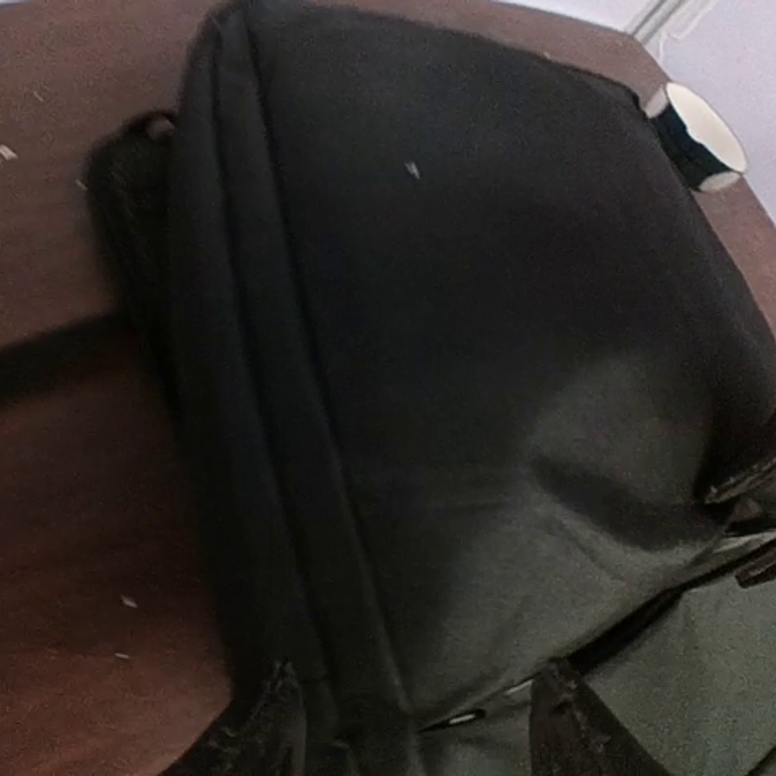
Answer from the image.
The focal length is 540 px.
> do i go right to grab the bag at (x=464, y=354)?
Yes
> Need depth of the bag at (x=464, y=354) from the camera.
Roughly 150 millimeters
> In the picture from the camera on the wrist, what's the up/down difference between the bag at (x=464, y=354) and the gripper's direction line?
Up: 37 millimeters
